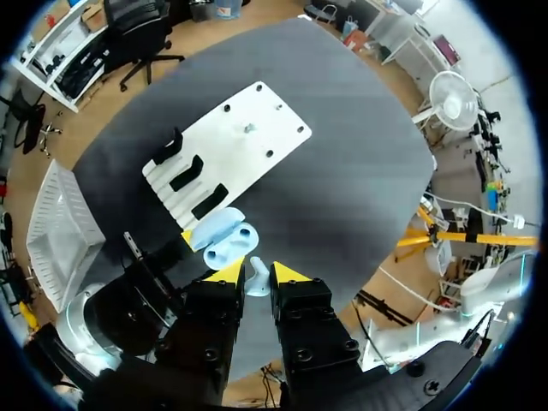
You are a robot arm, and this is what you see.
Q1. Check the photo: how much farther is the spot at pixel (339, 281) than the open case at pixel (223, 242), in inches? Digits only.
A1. 7.3

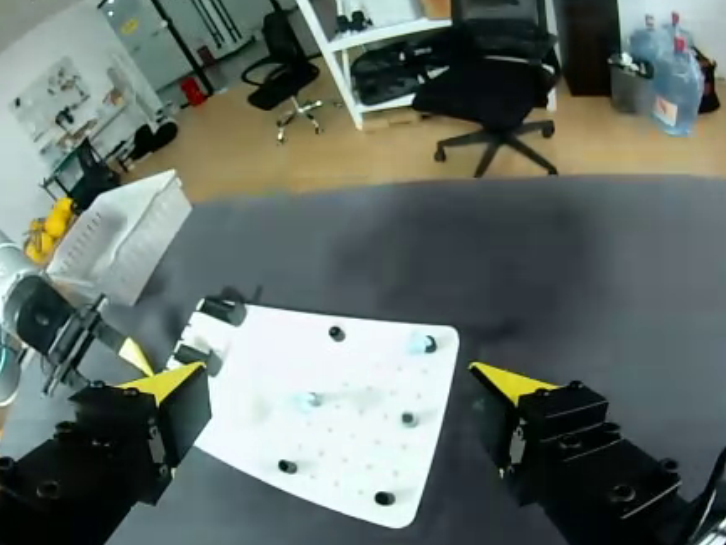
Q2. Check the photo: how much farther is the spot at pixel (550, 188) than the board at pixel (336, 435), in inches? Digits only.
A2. 2.9

